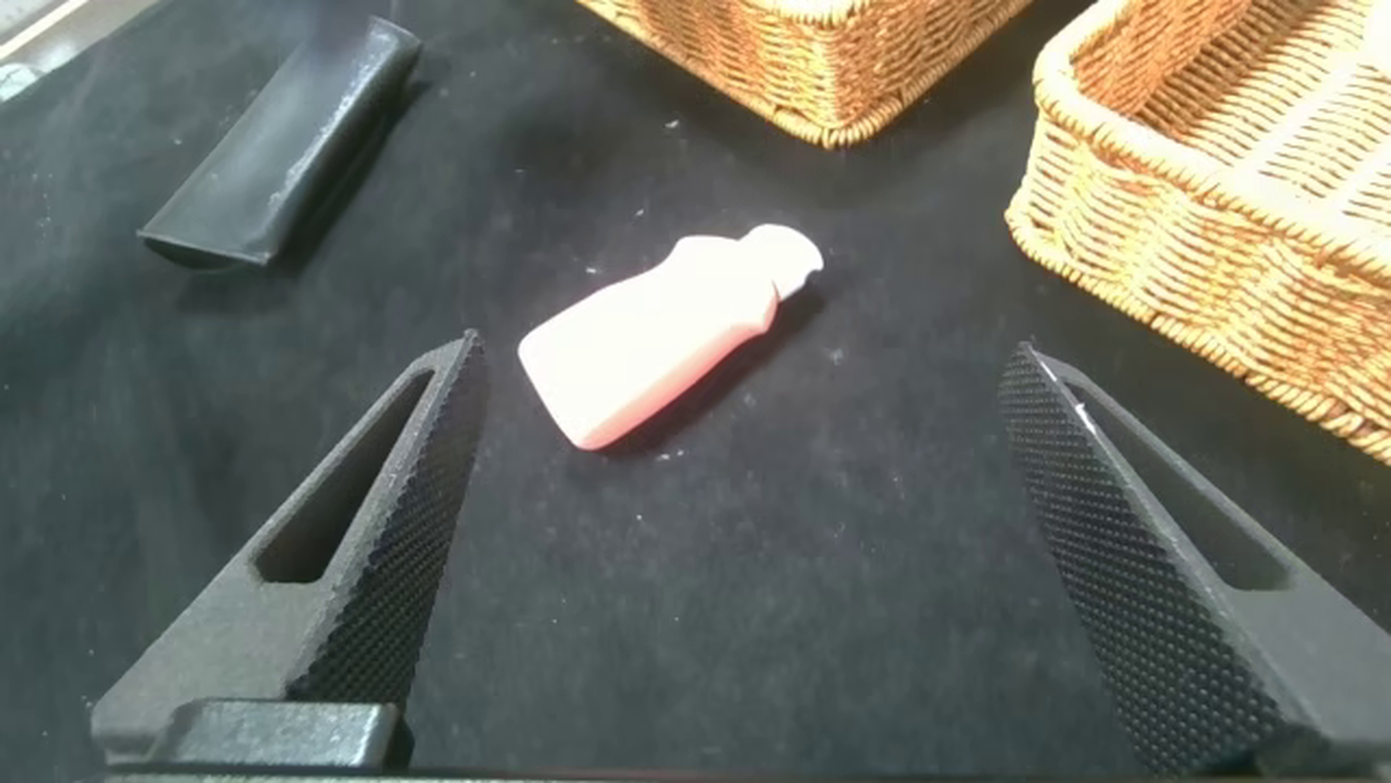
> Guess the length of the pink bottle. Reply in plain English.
The maximum extent of the pink bottle is roughly 11.7 cm.
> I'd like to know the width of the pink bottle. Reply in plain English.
For the pink bottle, the width is 4.6 cm.
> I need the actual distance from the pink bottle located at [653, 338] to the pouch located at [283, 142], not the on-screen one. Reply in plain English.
The distance from the pink bottle to the pouch is 25.2 cm.
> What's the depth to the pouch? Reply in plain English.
Seen from the camera, the pouch lies at a depth of 36.4 cm.
